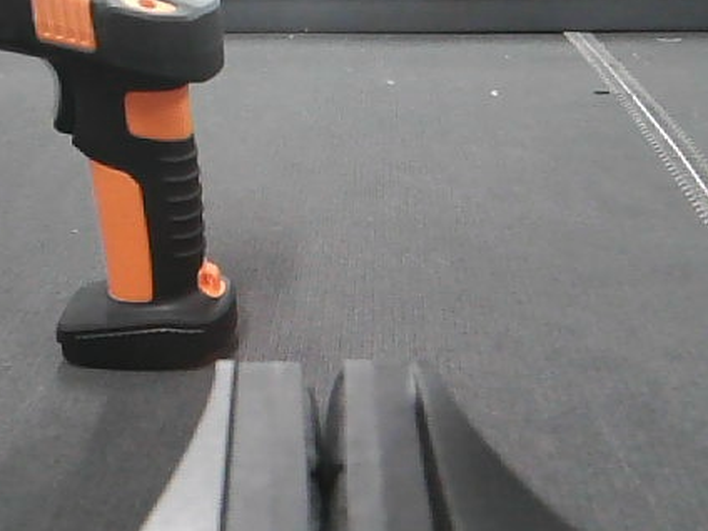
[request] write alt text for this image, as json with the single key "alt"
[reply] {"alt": "black and orange handheld device with a pistol grip standing on a dark grey surface in front of gripper fingers"}
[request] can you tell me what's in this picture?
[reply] a pistol-shaped handheld device in black and orange stands upright on a dark grey surface, with a gripper's fingers poking in at the bottom.
[request] distance camera the scanner gun at pixel (122,146)
Answer in millimeters. Reply in plain English.
[reply] It's 311 millimetres away.
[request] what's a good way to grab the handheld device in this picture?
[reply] close the gripper around the upright handle, keeping clear of the trigger at the front.
[request] Of the point at (166,84) and the point at (533,234), which one is farther from the camera? Reply in plain English.
[reply] The point at (533,234) is the farther one.
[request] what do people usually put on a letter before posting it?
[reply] a stamp
[request] the point at (613,101) further from lens than the point at (139,162)
Reply YES or NO.
[reply] YES
[request] Are the camera and the point at (231,266) separated by more than 230 millimetres? Reply YES or NO.
[reply] YES
